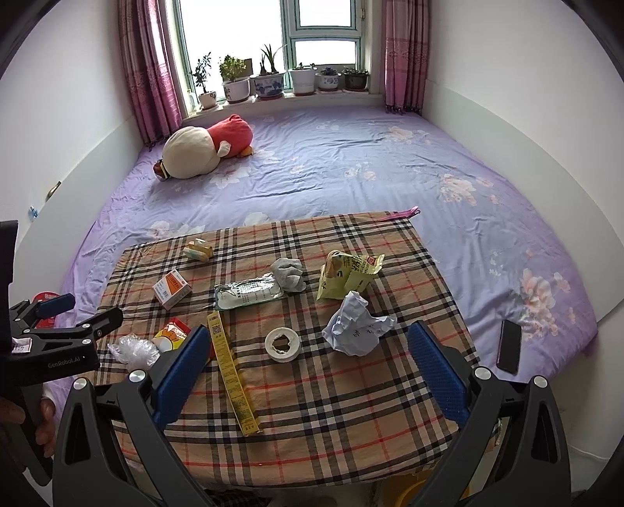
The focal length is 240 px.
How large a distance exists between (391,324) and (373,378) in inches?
2.53

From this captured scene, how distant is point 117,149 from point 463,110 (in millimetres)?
2134

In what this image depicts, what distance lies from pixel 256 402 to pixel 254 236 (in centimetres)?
26.3

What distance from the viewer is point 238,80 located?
1.303 m

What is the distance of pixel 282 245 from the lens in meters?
0.374

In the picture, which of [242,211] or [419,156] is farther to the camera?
[419,156]

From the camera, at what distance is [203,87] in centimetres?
129.8

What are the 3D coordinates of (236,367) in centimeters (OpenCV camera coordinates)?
(-8.4, 12.5, 24.1)

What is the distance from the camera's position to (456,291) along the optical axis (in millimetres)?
574

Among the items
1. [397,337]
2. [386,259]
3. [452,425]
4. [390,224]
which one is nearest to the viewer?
[452,425]

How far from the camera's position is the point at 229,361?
0.234 m

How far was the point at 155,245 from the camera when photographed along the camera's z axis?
397mm

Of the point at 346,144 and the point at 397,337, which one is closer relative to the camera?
the point at 397,337

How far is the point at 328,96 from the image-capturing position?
57.95 inches

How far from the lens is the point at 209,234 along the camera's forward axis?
0.407 m

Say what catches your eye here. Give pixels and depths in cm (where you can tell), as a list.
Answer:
- plaid cloth (351, 410): 20.4 cm
- yellow wrapper (347, 273): 29.9 cm
- long yellow box (232, 371): 22.6 cm
- black phone (509, 345)
- tape ring (283, 344)

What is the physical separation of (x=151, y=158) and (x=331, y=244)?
150.6cm

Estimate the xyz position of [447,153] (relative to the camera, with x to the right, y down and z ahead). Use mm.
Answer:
(768, -586, 1105)
